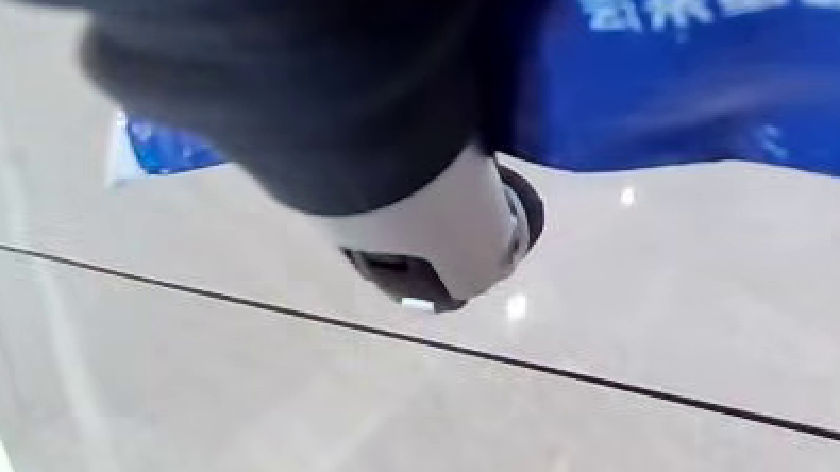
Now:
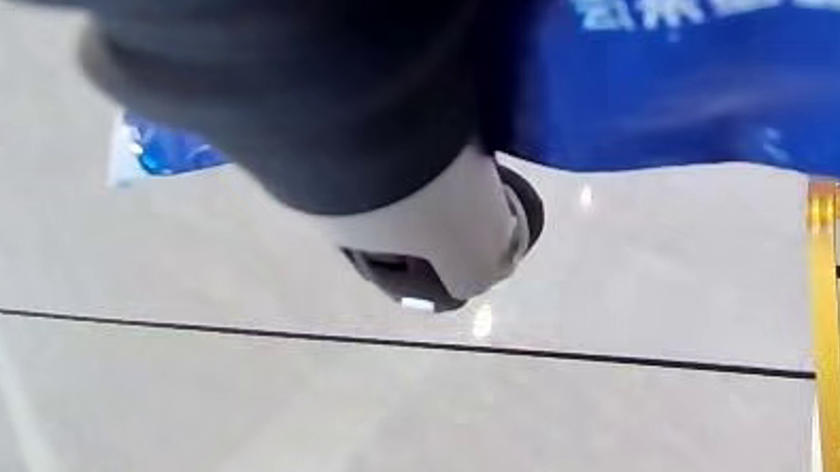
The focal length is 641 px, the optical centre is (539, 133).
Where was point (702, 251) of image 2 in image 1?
[799, 295]
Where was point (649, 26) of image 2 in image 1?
moved
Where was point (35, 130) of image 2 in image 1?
hidden
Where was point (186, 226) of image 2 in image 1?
[235, 192]
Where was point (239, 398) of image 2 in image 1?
[272, 377]
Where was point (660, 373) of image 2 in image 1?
[731, 423]
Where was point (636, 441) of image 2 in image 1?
out of view
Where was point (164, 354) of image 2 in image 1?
[202, 320]
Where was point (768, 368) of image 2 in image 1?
out of view
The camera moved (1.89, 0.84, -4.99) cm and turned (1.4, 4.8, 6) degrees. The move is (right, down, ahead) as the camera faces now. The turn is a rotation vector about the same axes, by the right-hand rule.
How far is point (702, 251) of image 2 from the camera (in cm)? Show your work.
In image 1: (799, 295)
Lens distortion: small
Corrected for the turn = (799, 295) rotated by (-1.4, -4.8, -6) degrees = (755, 282)
Parallax in x = 755 − 702 = 53 px
Pixels from centre = 755 − 539 = 216 px
Depth = (focal length × move right − pixels from centre × move ahead) / parallax = (641 × 1.89 − 216 × (-4.99)) / 53 = (1211.49 − (-1077.84)) / 53 = 2289.33 / 53 = 43.2 cm
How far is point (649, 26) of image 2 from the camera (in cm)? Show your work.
In image 1: it moved, so can't triangulate
Estimated depth ≈ 6.7 cm
